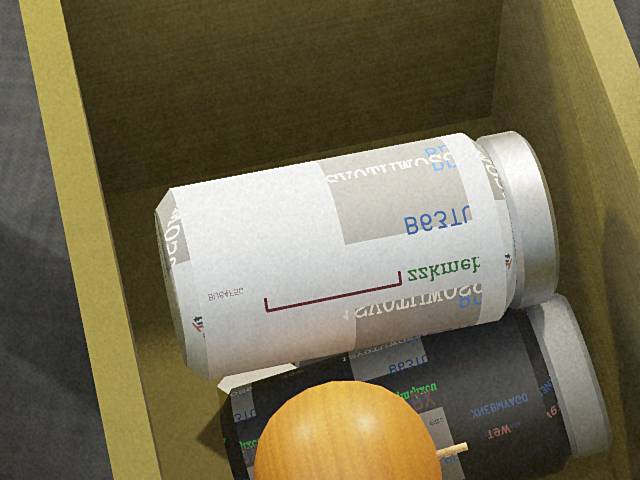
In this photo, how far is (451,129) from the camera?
0.831 meters

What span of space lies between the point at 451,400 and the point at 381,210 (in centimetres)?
7.4

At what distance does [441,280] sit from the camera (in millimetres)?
623

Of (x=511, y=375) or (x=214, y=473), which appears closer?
(x=511, y=375)

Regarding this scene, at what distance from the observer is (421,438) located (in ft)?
1.969

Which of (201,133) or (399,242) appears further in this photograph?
(201,133)

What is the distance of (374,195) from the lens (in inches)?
24.50

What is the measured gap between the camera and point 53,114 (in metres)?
0.638

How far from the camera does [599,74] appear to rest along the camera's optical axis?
2.108 ft

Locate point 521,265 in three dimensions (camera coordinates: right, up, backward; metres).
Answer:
(0.067, -0.008, -0.631)

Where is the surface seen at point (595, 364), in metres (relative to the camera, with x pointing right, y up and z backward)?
(0.107, -0.048, -0.738)

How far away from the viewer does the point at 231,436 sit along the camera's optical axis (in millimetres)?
657

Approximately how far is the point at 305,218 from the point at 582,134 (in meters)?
0.122

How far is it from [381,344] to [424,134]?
181 millimetres

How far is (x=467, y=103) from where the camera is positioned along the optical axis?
32.32 inches

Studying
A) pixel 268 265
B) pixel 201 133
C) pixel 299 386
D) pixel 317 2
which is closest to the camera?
pixel 268 265

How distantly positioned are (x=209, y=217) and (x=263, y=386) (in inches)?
3.14
